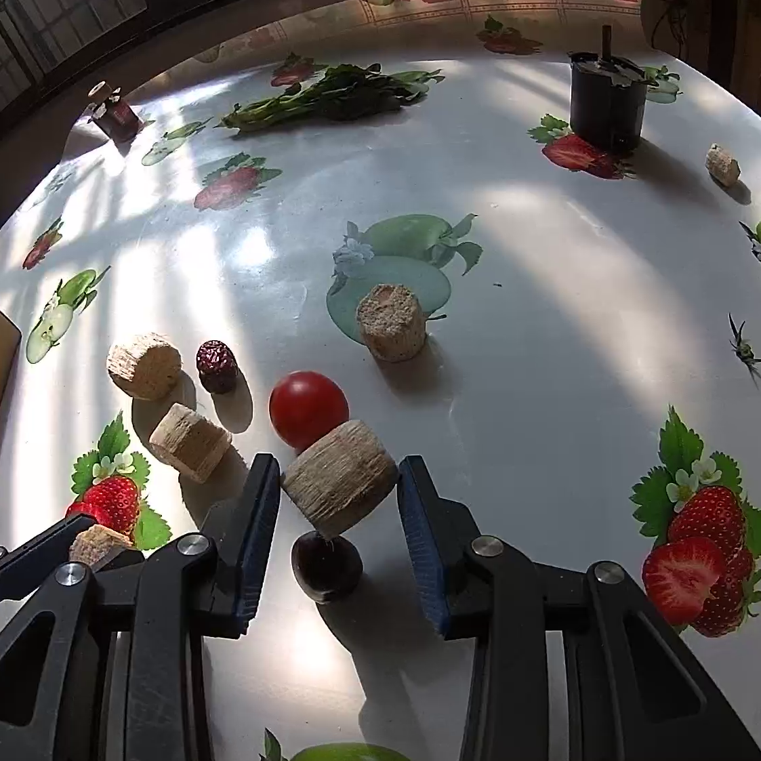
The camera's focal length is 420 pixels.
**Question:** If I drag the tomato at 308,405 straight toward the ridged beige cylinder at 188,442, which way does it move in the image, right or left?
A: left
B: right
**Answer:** A

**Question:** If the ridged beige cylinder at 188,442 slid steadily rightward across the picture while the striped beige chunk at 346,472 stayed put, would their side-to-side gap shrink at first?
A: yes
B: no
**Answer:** A

